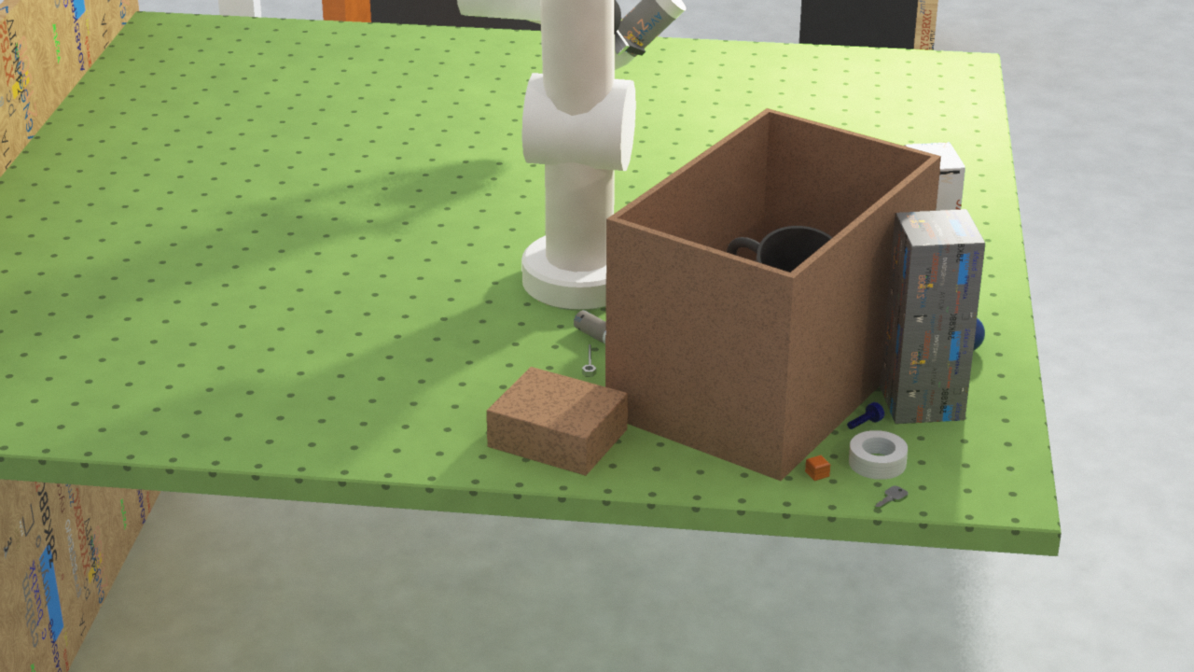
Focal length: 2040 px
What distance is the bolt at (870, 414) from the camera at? 2.01 m.
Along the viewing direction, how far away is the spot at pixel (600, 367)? 2.10 m.
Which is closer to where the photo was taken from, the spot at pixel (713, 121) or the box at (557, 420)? The box at (557, 420).
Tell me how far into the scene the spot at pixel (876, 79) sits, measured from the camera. 2.73 m.
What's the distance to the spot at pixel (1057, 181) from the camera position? 4.11 m.
